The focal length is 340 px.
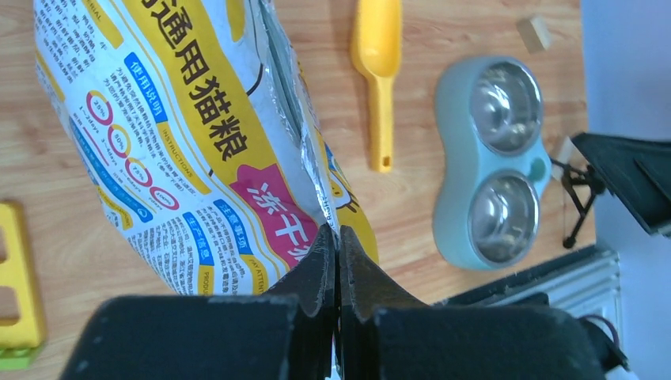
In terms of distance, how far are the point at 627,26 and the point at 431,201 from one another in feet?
1.56

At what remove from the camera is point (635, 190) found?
256 millimetres

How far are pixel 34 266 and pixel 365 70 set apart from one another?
37.7 centimetres

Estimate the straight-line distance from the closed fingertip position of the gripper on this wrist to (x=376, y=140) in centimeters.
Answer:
28.0

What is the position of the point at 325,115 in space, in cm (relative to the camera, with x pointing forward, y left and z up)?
(41.1, 1.9, 9.4)

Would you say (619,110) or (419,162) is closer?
(419,162)

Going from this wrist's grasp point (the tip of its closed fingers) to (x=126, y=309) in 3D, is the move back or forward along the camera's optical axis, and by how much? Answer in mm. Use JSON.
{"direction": "back", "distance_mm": 116}

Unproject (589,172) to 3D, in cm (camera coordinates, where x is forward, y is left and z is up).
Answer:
(54.7, -40.1, 3.3)

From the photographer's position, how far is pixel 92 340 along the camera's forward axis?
0.105 feet

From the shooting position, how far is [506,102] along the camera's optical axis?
1.635 ft

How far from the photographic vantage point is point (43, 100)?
0.30 metres

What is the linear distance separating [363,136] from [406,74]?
10.5cm

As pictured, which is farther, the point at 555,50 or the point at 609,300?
the point at 609,300

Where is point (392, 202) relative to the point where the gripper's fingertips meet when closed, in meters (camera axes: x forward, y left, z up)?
(0.304, -0.069, 0.006)

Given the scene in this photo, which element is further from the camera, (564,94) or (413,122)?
(564,94)

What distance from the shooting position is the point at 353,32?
1.255 ft

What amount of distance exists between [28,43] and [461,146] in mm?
469

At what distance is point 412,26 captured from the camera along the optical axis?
1.485ft

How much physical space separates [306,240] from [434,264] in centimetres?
36.5

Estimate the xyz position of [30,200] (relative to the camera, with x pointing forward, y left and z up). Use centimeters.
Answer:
(30.5, 28.1, -0.7)

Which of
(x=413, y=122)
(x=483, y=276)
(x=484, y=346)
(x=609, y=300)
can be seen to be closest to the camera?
(x=484, y=346)

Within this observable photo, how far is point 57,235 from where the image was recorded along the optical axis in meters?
0.31

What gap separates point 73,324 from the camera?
1.057 ft

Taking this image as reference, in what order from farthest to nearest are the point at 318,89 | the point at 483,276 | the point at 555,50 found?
1. the point at 555,50
2. the point at 483,276
3. the point at 318,89

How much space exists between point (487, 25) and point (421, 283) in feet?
1.28

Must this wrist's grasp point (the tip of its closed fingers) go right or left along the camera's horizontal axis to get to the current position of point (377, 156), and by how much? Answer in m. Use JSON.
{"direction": "right", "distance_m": 0.045}

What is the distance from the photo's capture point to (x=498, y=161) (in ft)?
1.48
